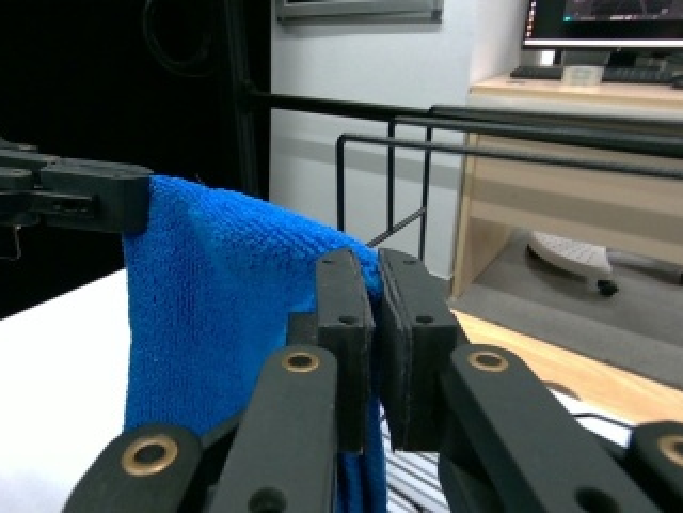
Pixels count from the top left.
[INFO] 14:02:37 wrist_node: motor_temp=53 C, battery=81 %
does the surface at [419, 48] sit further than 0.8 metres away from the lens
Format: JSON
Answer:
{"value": true}
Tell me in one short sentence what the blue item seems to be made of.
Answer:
It seems to be made of soft terry or microfiber fabric.
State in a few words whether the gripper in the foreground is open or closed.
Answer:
Nearly closed, pinching the fabric
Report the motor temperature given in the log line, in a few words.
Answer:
53 C
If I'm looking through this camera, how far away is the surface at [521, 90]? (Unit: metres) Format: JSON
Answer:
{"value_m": 1.31}
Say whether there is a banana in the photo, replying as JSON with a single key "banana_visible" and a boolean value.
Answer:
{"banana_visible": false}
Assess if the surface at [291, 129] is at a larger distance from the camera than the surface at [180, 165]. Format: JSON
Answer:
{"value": true}
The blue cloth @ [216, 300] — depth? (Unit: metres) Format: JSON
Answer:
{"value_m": 0.17}
